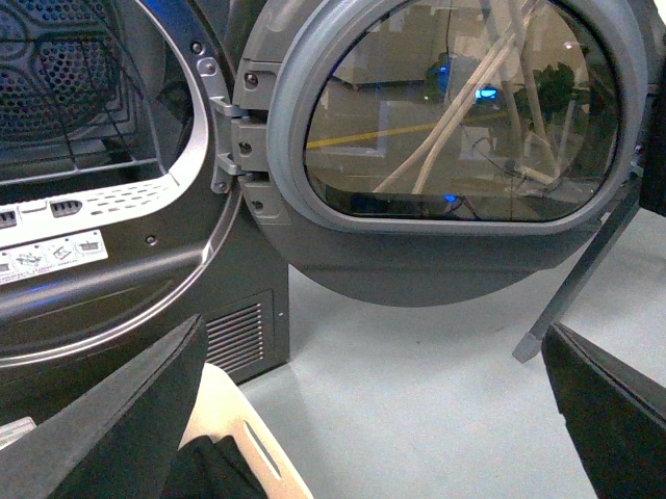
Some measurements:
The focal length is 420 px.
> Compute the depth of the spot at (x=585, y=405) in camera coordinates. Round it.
Roughly 8 centimetres.
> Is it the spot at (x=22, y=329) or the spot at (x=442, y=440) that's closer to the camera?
The spot at (x=22, y=329).
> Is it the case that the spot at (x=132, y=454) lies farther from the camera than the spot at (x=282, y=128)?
Nope.
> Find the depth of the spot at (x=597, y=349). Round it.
Roughly 9 centimetres.
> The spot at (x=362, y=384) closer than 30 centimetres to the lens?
Nope.
